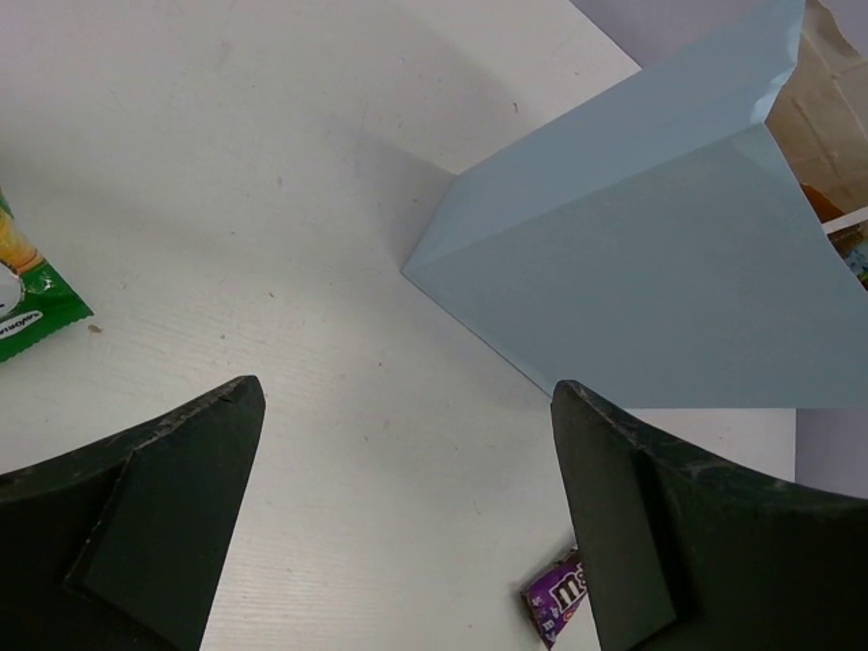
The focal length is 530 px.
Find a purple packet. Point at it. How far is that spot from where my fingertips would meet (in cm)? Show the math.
Where the fingertips would meet: pixel (404, 390), depth ≈ 14.9 cm
Purple packet: pixel (556, 593), depth ≈ 44.0 cm
Ahead = object depth - fingertip depth = 44.0 - 14.9 = 29.1 cm
Right of the fingertips ≈ 11.6 cm
Down from the fingertips ≈ 20.2 cm
Distance = √(ahead² + right² + down²) = √(29.1² + 11.6² + 20.2²) = 37.3 cm
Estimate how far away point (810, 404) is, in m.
0.316
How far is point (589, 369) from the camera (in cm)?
40.8
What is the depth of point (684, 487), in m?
0.074
